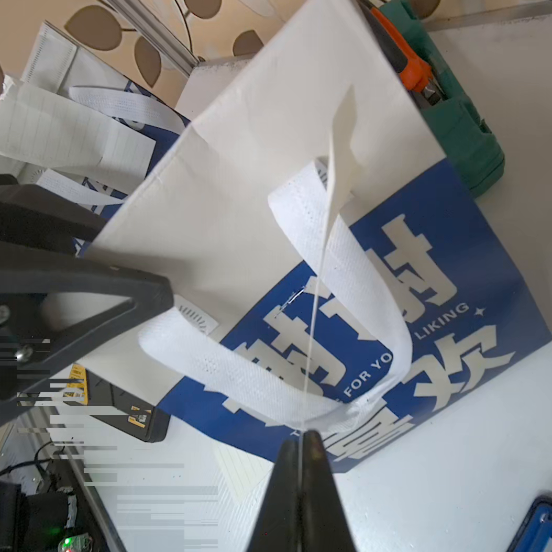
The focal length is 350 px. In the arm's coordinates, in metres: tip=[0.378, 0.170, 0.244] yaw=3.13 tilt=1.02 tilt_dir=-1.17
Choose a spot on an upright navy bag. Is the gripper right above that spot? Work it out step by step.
Upright navy bag: pixel (434, 286)
Spot straight below the gripper: (460, 442)
Error right in the picture ≈ 0.025 m, ignoring height (the point only appears left of the landing spot because of the viewpoint)
Error up in the picture ≈ 0.070 m
Picture right, in the arm's axes = (cos(yaw), sin(yaw)) = (cos(3.13), sin(3.13)) = (-1.000, 0.012)
Picture up, in the arm's axes = (-sin(yaw), cos(yaw)) = (-0.012, -1.000)
Move = error right × picture right + error up × picture up = 0.025 × (-1.000, 0.012) + 0.070 × (-0.012, -1.000) = (-0.026, -0.070) m
Goal = tip + move = (0.378, 0.170) + (-0.026, -0.070) = (0.352, 0.100) m
Distance to move = √((-0.026)² + (-0.070)²) = 0.075 m
Lined up (within 0.02 m)? 0.075 ≥ 0.02, so no
